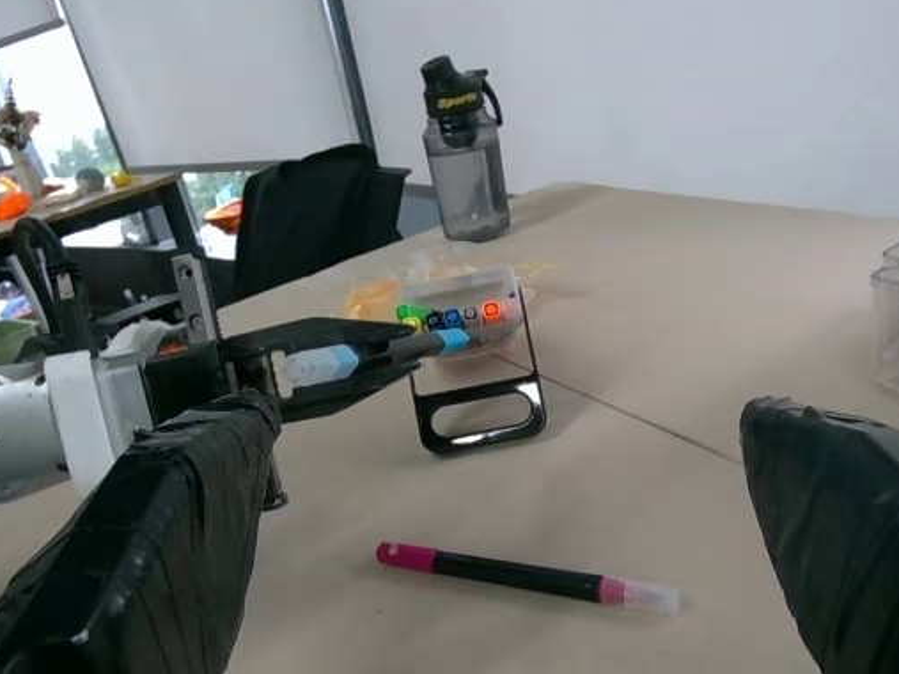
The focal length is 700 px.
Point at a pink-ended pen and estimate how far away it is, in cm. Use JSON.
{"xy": [525, 575], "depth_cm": 30.5}
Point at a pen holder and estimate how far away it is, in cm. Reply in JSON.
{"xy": [477, 371], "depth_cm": 45.7}
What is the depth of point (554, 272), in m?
0.643
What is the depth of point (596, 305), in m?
0.549
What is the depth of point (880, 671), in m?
0.070
